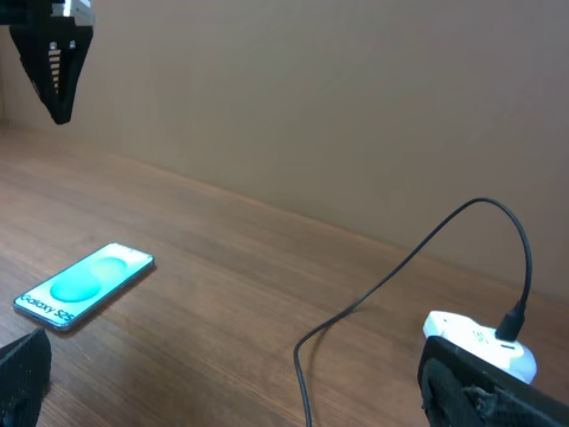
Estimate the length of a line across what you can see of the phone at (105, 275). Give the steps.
Actual span: about 14.1 cm
Edge pixels: (35, 317), (145, 252)
Span in the image = sqrt((145 - 35)^2 + (317 - 252)^2) = 128 px
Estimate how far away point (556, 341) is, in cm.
42.3
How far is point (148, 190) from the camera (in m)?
0.66
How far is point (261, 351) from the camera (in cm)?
35.3
